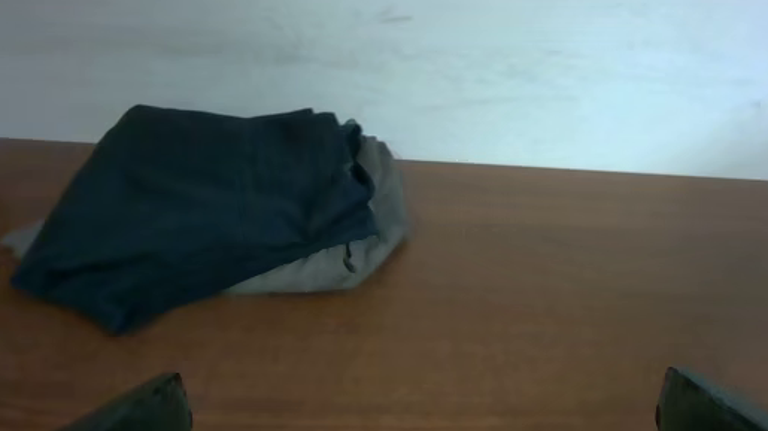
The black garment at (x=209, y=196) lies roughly 13.7 in from the fingertips.
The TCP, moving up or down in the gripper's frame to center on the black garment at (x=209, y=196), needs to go 3.1 in down.
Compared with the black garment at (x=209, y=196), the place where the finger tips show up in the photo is lower.
